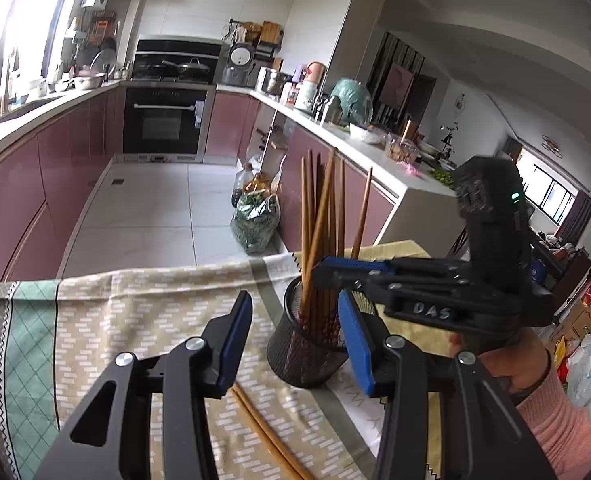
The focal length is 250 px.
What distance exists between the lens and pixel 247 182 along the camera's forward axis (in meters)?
1.644

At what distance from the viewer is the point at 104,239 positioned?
1146 mm

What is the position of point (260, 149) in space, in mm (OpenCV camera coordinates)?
(-264, -682, 1793)

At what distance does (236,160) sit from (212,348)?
8.171 feet

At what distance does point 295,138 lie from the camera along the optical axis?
1270 mm

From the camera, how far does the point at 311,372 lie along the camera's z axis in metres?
0.213

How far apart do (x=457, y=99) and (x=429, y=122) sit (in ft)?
2.806

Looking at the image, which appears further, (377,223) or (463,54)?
(463,54)

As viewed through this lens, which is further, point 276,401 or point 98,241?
point 98,241

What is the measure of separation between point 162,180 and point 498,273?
7.073ft

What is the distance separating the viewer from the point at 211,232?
150.9cm

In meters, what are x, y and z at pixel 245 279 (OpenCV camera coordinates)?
(-0.067, 0.053, 0.325)

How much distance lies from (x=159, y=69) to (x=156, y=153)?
32.27 inches

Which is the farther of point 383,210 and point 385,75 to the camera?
point 385,75

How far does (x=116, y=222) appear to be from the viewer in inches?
50.62

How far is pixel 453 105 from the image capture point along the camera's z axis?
138.75 inches

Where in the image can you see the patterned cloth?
(238, 453)

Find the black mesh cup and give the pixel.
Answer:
(302, 351)

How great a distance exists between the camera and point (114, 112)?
150.8cm
